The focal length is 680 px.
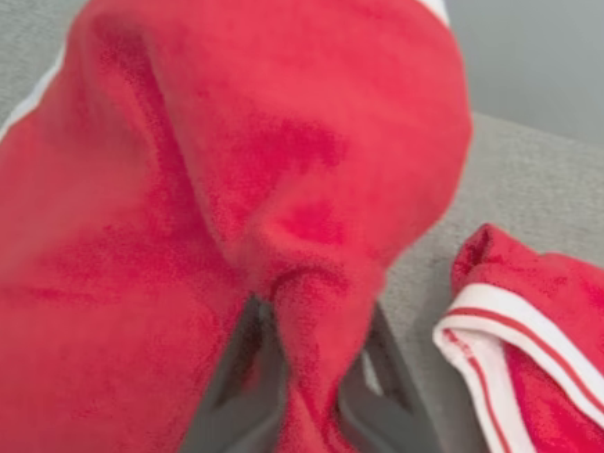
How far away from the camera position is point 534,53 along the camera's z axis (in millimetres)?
562

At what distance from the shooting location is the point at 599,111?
598 mm

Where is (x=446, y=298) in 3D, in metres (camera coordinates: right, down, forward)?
(0.052, 0.025, 0.241)

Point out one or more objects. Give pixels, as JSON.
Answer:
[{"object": "garment", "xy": [100, 358]}]

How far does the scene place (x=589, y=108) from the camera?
0.598m

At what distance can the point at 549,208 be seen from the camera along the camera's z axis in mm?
280

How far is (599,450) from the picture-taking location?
0.206 meters

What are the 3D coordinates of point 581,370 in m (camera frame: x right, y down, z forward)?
(0.086, 0.044, 0.206)

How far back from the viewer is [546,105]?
607 millimetres

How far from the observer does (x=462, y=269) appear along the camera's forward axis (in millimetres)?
221

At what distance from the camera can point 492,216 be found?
267 millimetres
